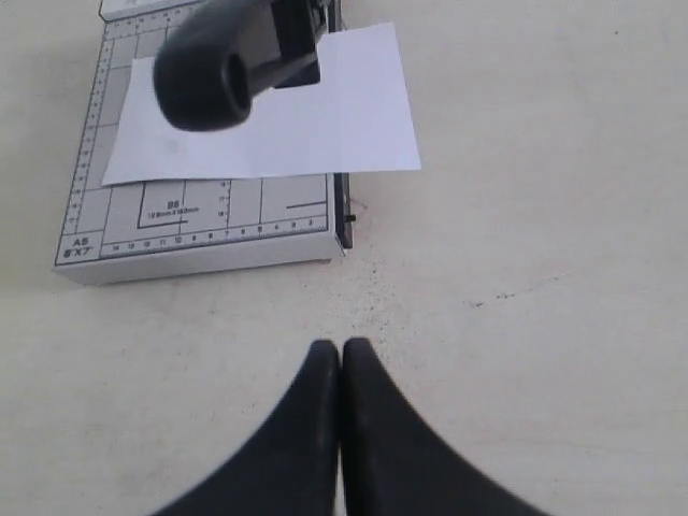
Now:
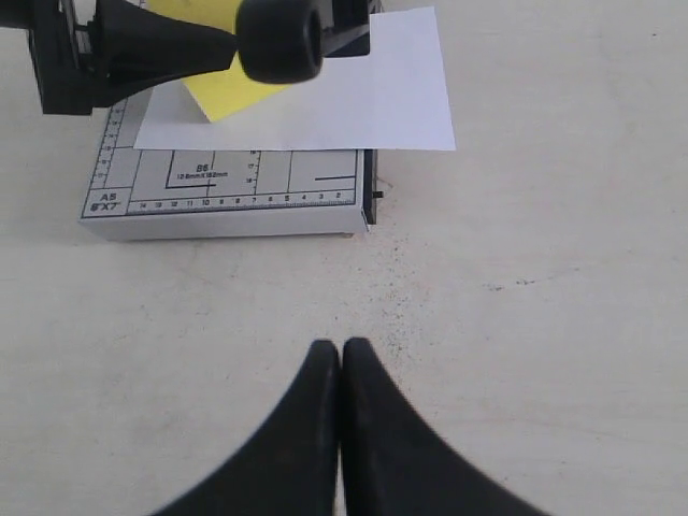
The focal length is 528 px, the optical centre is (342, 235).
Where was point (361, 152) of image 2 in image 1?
[331, 176]
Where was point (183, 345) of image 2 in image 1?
[165, 388]
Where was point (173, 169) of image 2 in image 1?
[144, 208]
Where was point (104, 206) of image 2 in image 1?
[77, 252]
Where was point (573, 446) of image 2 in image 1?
[567, 462]
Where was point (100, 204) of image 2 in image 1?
[73, 250]
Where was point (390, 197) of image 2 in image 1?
[365, 218]
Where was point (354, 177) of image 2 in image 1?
[325, 203]
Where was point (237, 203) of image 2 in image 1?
[209, 238]
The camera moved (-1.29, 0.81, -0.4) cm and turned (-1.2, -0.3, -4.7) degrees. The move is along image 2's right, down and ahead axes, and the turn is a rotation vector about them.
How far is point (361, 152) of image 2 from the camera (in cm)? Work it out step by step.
In image 1: (331, 176)
Lens distortion: small
With the camera's turn undone = (331, 176) rotated by (1.2, 0.3, 4.7) degrees = (339, 164)
Parallax in x = 339 - 361 = -22 px
Pixels from centre = 339 - 342 = -3 px
Depth = (focal length × move right - pixels from centre × move ahead) / parallax = (528 × (-1.29) - (-3) × (-0.4)) / (-22) = (-681.12 - 1.2) / (-22) = -682.32 / (-22) = 31.0 cm
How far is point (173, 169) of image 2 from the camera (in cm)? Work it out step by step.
In image 1: (144, 208)
Lens distortion: small
With the camera's turn undone = (144, 208) rotated by (1.2, 0.3, 4.7) degrees = (150, 181)
Parallax in x = 150 - 173 = -23 px
Pixels from centre = 150 - 342 = -192 px
Depth = (focal length × move right - pixels from centre × move ahead) / parallax = (528 × (-1.29) - (-192) × (-0.4)) / (-23) = (-681.12 - 76.8) / (-23) = -757.92 / (-23) = 33.0 cm
